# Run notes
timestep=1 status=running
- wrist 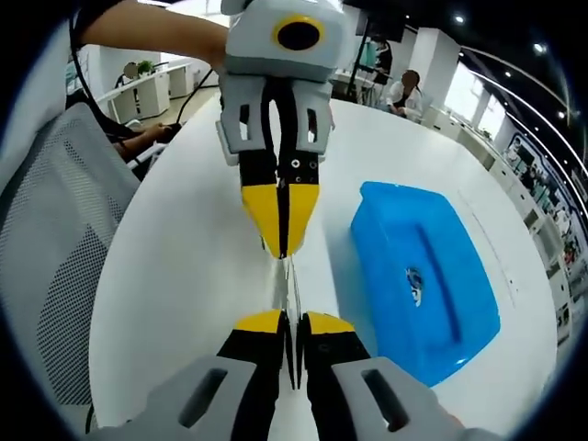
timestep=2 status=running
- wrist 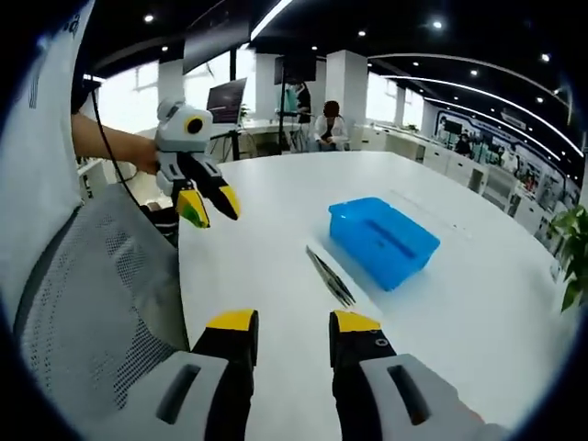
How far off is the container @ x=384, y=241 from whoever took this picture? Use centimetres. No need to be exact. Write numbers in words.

thirty-three centimetres

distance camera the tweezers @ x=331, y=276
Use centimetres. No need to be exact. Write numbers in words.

twenty-seven centimetres

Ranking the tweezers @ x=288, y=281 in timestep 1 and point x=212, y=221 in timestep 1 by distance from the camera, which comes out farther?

point x=212, y=221 in timestep 1

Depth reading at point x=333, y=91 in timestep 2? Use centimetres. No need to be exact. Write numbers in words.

three hundred forty-six centimetres

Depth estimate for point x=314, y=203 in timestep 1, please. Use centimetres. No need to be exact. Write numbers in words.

thirteen centimetres

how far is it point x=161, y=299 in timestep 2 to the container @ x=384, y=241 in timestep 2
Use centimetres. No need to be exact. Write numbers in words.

thirty-eight centimetres

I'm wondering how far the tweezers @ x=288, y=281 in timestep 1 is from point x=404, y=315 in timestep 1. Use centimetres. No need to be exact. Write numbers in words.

nine centimetres

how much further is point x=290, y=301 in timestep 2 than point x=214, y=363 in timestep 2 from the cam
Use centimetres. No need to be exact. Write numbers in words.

eighteen centimetres

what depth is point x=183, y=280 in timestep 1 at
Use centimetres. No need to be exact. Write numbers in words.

fourteen centimetres

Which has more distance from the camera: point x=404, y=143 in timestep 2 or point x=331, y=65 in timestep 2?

point x=331, y=65 in timestep 2

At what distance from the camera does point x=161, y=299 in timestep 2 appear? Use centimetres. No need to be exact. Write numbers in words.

twenty-one centimetres

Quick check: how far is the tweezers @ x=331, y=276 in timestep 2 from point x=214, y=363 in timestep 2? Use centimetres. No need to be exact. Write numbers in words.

twenty-three centimetres

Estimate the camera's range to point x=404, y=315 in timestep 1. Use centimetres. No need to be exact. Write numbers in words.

ten centimetres

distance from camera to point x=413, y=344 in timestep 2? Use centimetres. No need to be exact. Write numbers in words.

seventeen centimetres

